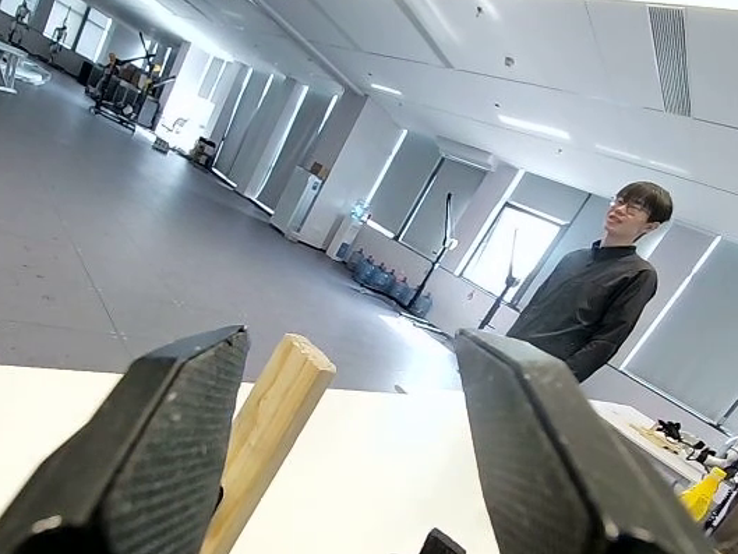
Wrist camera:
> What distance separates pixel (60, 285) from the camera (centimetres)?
200.2 centimetres.
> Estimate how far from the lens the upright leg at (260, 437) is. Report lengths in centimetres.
21.0 centimetres.
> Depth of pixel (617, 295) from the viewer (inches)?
57.5 inches.
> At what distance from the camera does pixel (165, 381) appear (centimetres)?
6.4 centimetres.
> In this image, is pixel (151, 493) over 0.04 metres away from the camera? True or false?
True.
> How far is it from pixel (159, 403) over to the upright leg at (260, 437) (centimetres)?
16.5 centimetres.
